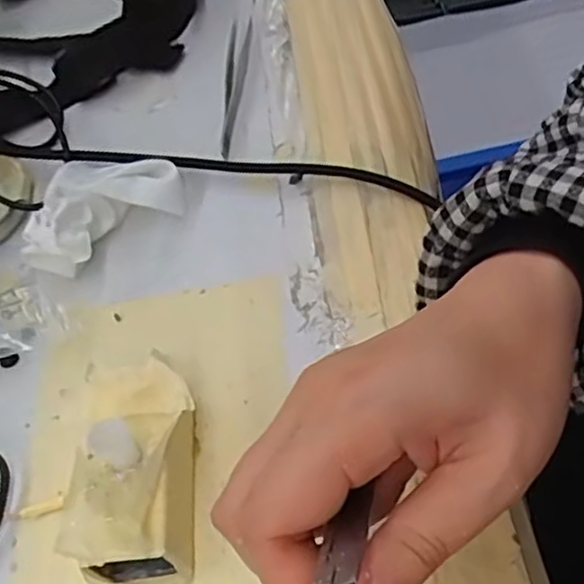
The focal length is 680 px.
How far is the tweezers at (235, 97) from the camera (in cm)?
40.3
